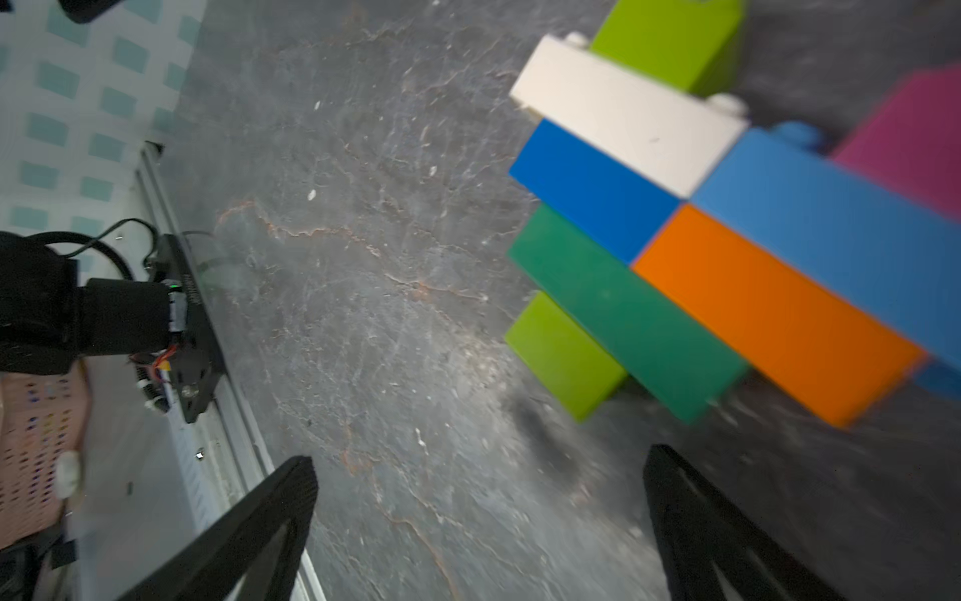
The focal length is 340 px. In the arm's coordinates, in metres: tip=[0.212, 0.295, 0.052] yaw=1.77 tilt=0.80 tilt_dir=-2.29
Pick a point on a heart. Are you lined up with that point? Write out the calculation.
Heart: at (702, 224)
Where the gripper would land if it went straight down: (531, 446)
Gap right in the picture ≈ 0.058 m
Gap up in the picture ≈ 0.061 m
Picture right, in the arm's axes = (cos(yaw), sin(yaw)) = (cos(1.77), sin(1.77)) = (-0.198, 0.980)
Picture up, in the arm's axes = (-sin(yaw), cos(yaw)) = (-0.980, -0.198)
Move = gap right × picture right + gap up × picture up = 0.058 × (-0.198, 0.980) + 0.061 × (-0.980, -0.198) = (-0.071, 0.045) m
Goal = tip + move = (0.212, 0.295) + (-0.071, 0.045) = (0.141, 0.340) m
Distance to move = √((-0.071)² + 0.045²) = 0.084 m
Lined up (within 0.02 m)? 0.084 ≥ 0.02, so no
